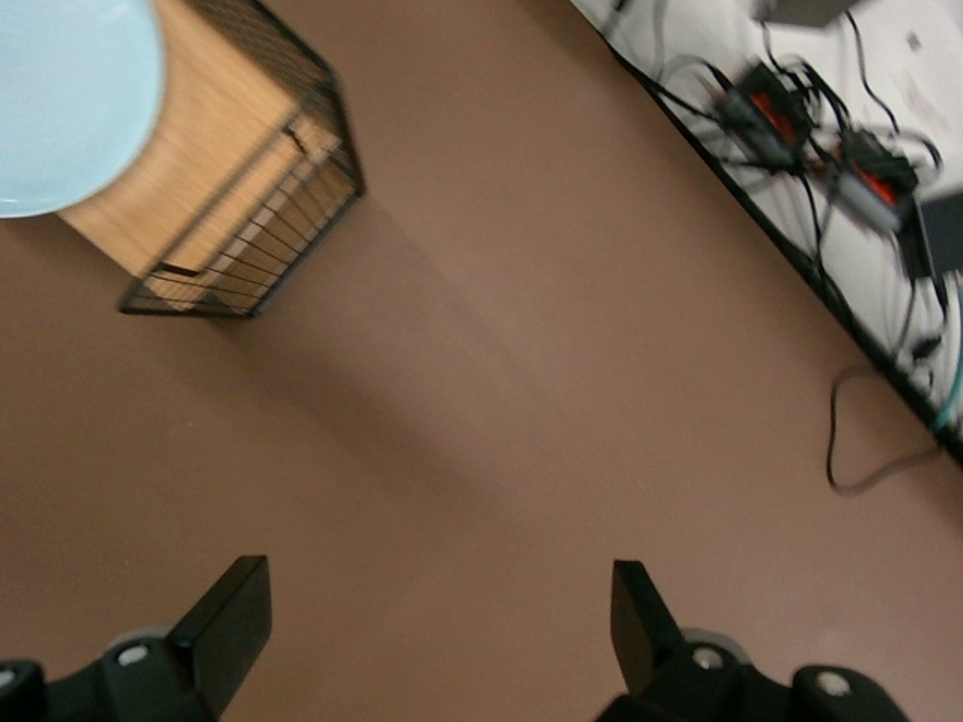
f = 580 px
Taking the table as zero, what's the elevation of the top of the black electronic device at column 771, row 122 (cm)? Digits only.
2.8
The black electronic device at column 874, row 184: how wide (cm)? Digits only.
8.5
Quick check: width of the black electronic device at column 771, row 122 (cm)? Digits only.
9.0
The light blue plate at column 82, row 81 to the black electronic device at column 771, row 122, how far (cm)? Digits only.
55.3
